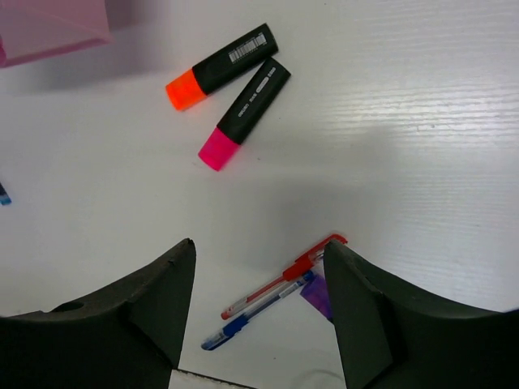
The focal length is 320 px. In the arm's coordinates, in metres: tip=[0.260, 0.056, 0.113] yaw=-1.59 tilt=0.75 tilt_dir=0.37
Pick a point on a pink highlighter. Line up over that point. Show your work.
Pink highlighter: at (238, 121)
Where the gripper would land: (312, 197)
Error right in the image ~ -0.060 m
Error up in the image ~ 0.064 m
Image right, in the arm's axes = (cos(yaw), sin(yaw)) = (cos(-1.59), sin(-1.59)) = (-0.019, -1.000)
Image up, in the arm's axes = (-sin(yaw), cos(yaw)) = (1.000, -0.019)
Move = error right * image right + error up * image up = -0.060 * (-0.019, -1.000) + 0.064 * (1.000, -0.019) = (0.065, 0.059) m
New position = tip + move = (0.260, 0.056) + (0.065, 0.059) = (0.325, 0.115) m
Distance to move = sqrt(0.065**2 + 0.059**2) = 0.088 m
Lined up to begin with (within 0.02 m)? 0.088 >= 0.02, so no
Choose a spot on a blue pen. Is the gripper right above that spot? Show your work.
Blue pen: at (213, 342)
Where the gripper would land: (312, 197)
Error right in the image ~ -0.100 m
Error up in the image ~ -0.157 m
Image right, in the arm's axes = (cos(yaw), sin(yaw)) = (cos(-1.59), sin(-1.59)) = (-0.019, -1.000)
Image up, in the arm's axes = (-sin(yaw), cos(yaw)) = (1.000, -0.019)
Move = error right * image right + error up * image up = -0.100 * (-0.019, -1.000) + (-0.157) * (1.000, -0.019) = (-0.155, 0.103) m
New position = tip + move = (0.260, 0.056) + (-0.155, 0.103) = (0.105, 0.159) m
Distance to move = sqrt((-0.155)**2 + 0.103**2) = 0.186 m
Lined up (within 0.02 m)? 0.186 >= 0.02, so no
